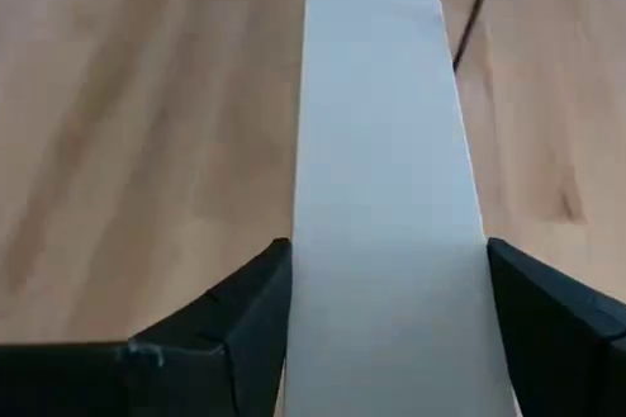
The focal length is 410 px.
1. I'm the arm. In my wrist camera, how far is the white strip above or below where I'm pointing? Reply in plain English.
From the hand camera's perspective, the white strip is offset from the gripper centerline by 0.7 centimetres down.
